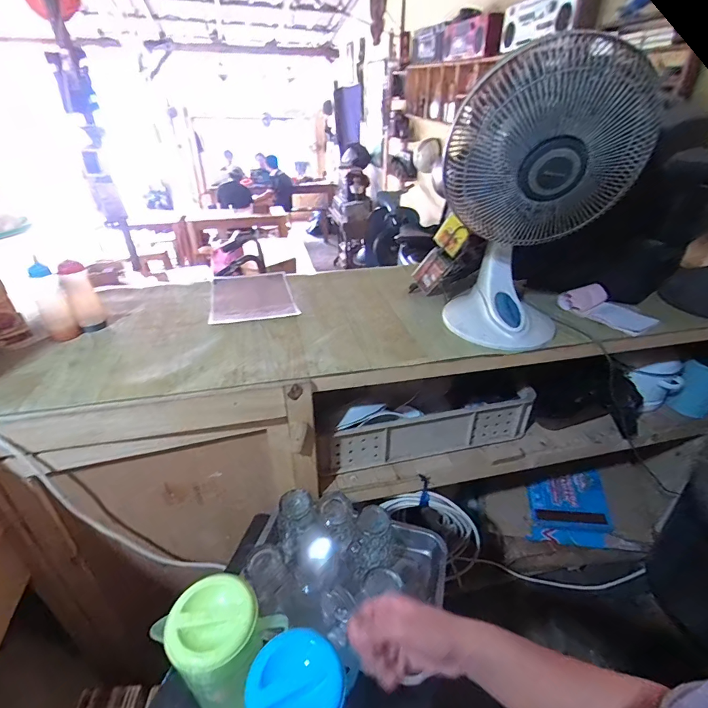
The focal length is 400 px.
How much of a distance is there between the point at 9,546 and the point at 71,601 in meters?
0.23

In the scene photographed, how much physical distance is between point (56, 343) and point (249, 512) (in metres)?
0.59

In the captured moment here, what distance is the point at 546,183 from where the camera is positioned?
715mm

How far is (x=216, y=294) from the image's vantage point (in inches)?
44.01

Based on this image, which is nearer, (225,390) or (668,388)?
(225,390)

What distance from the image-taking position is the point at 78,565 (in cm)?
85.6

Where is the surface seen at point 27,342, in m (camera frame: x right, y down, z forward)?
(-0.712, -0.025, 0.868)

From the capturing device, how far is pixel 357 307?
1.03 meters

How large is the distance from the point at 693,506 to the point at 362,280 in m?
1.05

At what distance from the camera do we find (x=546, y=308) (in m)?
1.04

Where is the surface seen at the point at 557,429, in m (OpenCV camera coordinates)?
(0.601, 0.223, 1.172)

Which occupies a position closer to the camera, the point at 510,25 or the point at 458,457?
the point at 458,457

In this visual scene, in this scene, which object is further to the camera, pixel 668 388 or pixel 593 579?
pixel 593 579

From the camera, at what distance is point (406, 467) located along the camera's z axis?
3.321ft

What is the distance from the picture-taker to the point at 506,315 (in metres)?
0.91

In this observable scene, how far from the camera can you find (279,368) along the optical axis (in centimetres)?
79.7

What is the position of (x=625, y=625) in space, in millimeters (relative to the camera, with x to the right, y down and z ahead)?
(899, 899, 1318)

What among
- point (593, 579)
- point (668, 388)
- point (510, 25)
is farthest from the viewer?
point (510, 25)

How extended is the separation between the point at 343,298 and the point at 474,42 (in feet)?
6.96

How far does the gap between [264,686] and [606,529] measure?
4.628 ft

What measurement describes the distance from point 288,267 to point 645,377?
2.12 metres

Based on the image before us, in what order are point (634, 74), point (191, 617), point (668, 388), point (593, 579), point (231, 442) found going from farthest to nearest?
point (593, 579) > point (668, 388) > point (231, 442) > point (634, 74) > point (191, 617)

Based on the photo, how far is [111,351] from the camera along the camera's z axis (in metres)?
0.85
